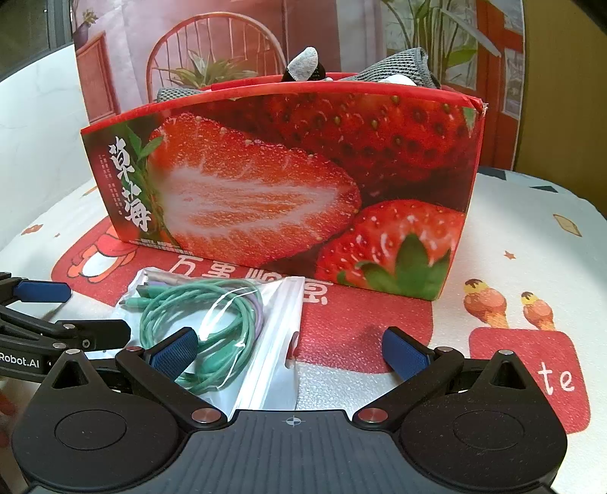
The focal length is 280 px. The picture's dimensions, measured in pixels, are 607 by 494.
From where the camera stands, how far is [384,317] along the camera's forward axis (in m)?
0.170

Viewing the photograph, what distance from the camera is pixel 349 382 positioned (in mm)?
138

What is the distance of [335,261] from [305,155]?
72 millimetres

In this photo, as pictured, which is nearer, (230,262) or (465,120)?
(465,120)

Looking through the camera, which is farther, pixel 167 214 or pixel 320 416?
pixel 167 214

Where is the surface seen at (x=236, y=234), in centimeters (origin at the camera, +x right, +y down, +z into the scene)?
(-3.9, -2.1, 19.7)

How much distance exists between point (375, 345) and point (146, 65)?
83.9 centimetres

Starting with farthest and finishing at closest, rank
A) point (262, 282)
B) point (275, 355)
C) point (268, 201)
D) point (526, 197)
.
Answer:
point (526, 197), point (262, 282), point (268, 201), point (275, 355)

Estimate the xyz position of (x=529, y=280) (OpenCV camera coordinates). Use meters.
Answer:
(0.197, 0.013, 0.173)

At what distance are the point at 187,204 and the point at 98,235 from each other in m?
0.190

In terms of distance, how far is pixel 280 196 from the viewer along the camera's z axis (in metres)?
0.164

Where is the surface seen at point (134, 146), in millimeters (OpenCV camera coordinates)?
(-119, -89, 177)

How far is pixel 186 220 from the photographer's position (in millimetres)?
207

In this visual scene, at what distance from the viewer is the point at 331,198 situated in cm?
15.3

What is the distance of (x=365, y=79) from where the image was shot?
0.660 feet

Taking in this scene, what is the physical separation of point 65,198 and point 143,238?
400 mm

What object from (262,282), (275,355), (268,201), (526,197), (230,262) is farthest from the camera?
(526,197)

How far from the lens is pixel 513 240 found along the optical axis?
21.6 centimetres

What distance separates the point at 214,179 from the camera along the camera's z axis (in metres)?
0.172

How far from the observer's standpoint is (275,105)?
128 mm

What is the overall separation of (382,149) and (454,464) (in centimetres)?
12.9

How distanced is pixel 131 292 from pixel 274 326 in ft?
0.413

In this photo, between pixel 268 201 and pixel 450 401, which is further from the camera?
pixel 268 201
